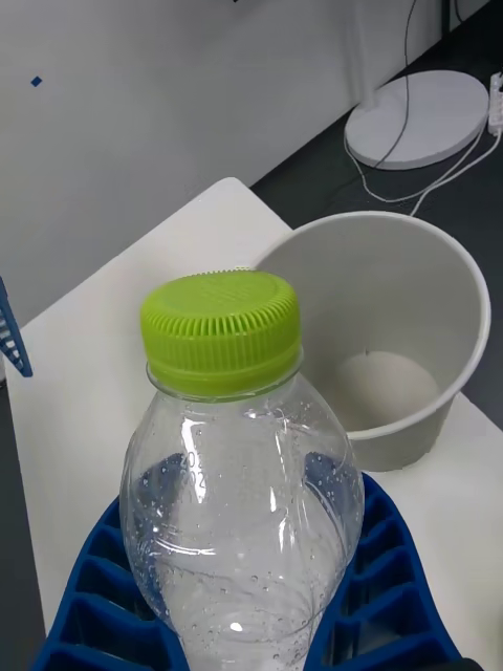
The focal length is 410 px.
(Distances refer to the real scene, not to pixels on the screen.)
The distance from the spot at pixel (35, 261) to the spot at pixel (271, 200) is 1.04 m.
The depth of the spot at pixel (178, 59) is 1.42 m.
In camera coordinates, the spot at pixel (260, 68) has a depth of 1.59 m.
